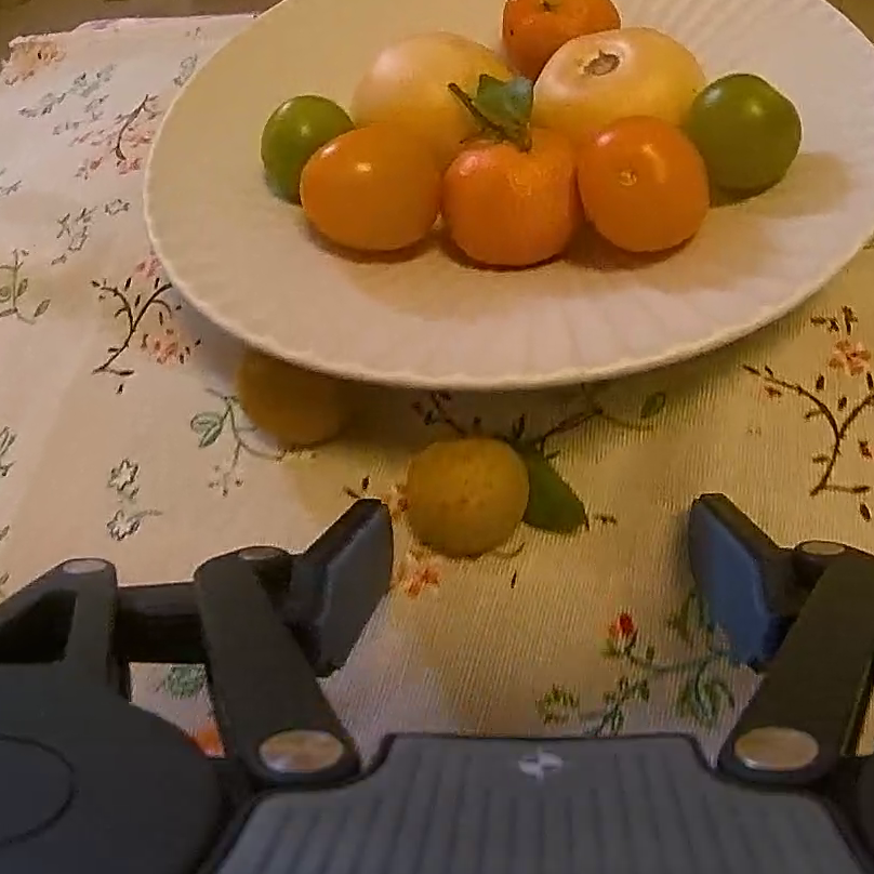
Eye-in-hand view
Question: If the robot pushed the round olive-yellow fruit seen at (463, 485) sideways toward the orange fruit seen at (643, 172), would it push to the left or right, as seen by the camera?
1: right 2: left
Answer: 1

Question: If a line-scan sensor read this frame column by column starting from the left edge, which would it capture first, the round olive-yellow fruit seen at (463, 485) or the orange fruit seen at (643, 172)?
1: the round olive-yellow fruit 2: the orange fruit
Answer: 1

